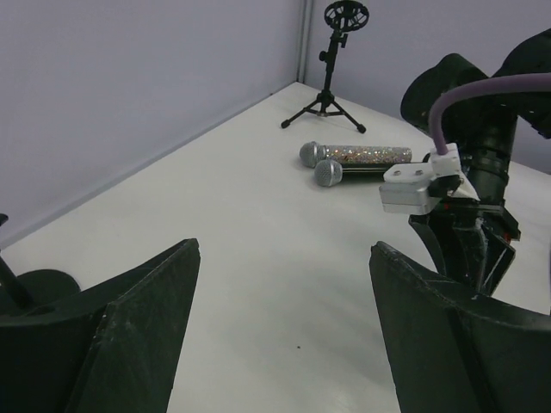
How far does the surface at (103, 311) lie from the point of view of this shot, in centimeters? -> 7.4
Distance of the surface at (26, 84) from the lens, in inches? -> 18.3
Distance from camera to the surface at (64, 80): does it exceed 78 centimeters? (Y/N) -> N
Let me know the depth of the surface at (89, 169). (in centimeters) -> 60.0
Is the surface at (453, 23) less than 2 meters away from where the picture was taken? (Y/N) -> Y
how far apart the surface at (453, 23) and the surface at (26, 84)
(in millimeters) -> 807
